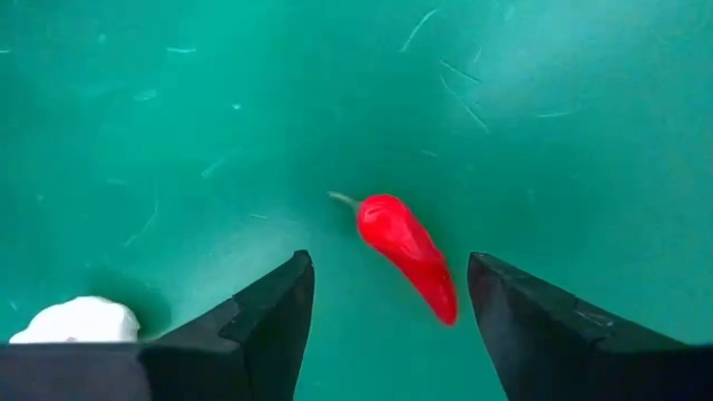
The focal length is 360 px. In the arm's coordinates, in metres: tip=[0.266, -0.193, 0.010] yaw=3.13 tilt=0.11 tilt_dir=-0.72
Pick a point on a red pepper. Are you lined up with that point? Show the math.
Red pepper: at (392, 232)
Going straight down, the gripper lands at: (393, 265)
Offset right in the picture ≈ 0.000 m
Offset up in the picture ≈ 0.010 m
Picture right, in the arm's axes = (cos(yaw), sin(yaw)) = (cos(3.13), sin(3.13)) = (-1.000, 0.012)
Picture up, in the arm's axes = (-sin(yaw), cos(yaw)) = (-0.012, -1.000)
Move = offset right × picture right + offset up × picture up = 0.000 × (-1.000, 0.012) + 0.010 × (-0.012, -1.000) = (0.000, -0.010) m
New position = tip + move = (0.266, -0.193) + (0.000, -0.010) = (0.266, -0.203) m
Length of the move = √(0.000² + (-0.010)²) = 0.010 m
Lined up (within 0.02 m)? 0.010 < 0.02, so yes
